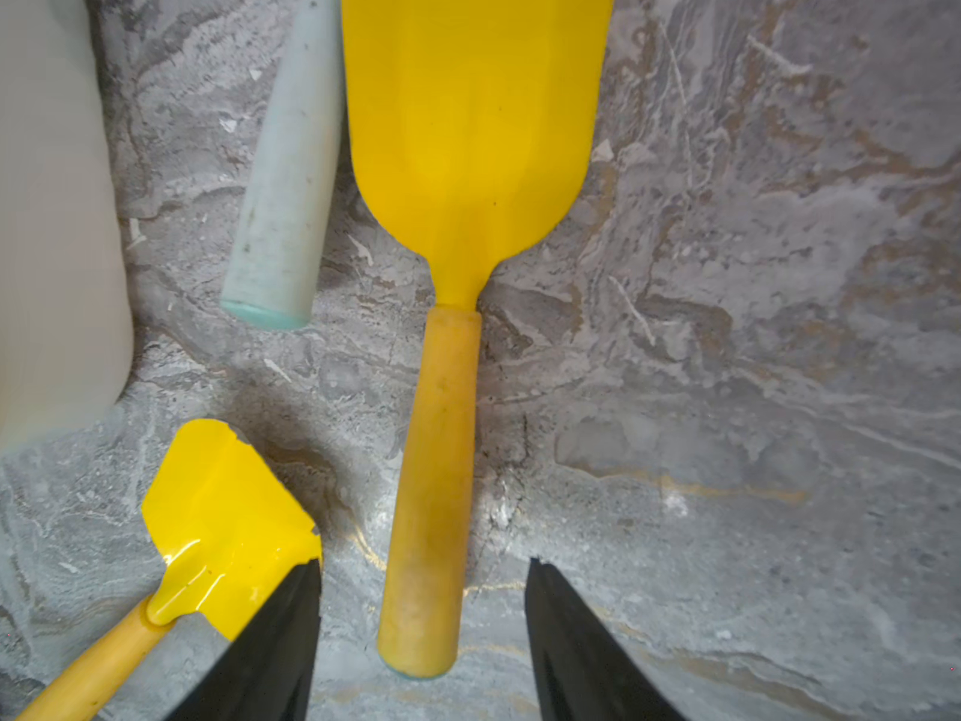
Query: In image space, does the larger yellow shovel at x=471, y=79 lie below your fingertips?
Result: No.
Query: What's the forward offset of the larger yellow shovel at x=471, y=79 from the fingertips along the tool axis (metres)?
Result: 0.076m.
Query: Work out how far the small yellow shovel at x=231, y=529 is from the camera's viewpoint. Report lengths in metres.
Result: 0.163m.
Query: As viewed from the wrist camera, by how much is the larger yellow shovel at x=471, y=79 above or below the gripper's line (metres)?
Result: Up 0.103m.
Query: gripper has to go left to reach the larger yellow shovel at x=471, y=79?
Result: No.
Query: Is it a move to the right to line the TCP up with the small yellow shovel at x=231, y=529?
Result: No.
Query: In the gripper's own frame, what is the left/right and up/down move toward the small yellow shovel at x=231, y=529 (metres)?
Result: Left 0.080m and down 0.044m.
